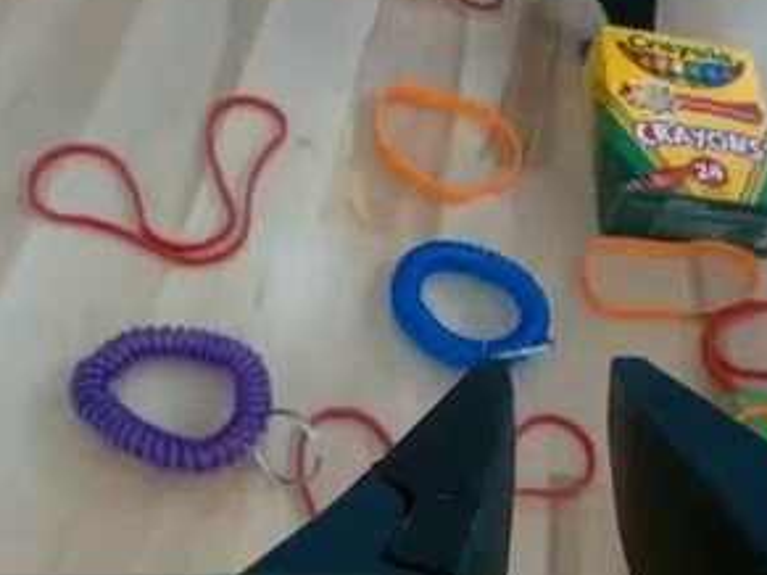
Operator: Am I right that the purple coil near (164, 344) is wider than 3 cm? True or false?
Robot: true
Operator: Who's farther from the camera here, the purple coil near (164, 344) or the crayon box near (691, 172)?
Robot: the crayon box
